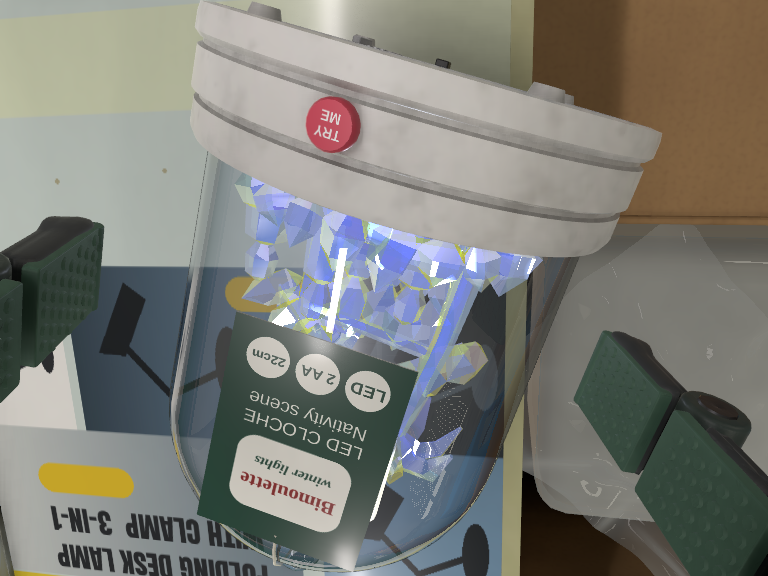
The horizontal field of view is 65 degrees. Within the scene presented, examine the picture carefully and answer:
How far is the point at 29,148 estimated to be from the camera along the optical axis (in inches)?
12.61

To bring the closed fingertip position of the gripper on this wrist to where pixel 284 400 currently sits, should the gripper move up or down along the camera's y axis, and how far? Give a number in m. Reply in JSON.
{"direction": "down", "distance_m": 0.023}

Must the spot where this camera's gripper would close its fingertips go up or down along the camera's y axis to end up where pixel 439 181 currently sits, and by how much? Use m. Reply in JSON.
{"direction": "up", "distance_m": 0.033}

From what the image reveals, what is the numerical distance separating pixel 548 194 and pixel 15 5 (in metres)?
0.296

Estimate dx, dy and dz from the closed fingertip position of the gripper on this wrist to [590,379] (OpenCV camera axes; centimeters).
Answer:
(6.7, 1.8, 0.5)

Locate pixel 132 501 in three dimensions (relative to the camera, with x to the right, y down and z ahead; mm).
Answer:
(-150, 128, 364)

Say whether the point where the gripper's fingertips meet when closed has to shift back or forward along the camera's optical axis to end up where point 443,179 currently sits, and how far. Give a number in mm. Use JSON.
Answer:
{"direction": "back", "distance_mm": 29}

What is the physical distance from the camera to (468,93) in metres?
0.133

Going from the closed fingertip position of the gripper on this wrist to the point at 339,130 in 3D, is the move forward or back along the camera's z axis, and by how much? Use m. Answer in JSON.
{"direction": "back", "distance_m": 0.034}

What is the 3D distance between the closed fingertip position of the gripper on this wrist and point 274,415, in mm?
37

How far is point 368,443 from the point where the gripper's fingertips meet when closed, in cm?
3.5

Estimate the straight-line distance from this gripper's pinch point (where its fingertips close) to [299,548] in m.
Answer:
0.076

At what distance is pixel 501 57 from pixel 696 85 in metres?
0.243

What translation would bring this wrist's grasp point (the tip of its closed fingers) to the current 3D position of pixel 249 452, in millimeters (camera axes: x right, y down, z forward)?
(-33, 40, 9)

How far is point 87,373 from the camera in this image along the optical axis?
348mm

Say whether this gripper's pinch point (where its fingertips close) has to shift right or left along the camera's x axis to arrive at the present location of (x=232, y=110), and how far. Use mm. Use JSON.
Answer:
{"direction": "left", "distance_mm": 31}

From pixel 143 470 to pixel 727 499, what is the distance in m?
0.323

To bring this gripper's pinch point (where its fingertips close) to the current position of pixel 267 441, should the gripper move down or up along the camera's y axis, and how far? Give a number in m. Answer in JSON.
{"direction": "down", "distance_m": 0.036}

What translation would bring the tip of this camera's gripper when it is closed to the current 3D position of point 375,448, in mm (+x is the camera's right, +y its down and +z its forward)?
(5, 37, 1)

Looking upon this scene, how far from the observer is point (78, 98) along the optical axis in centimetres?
30.8
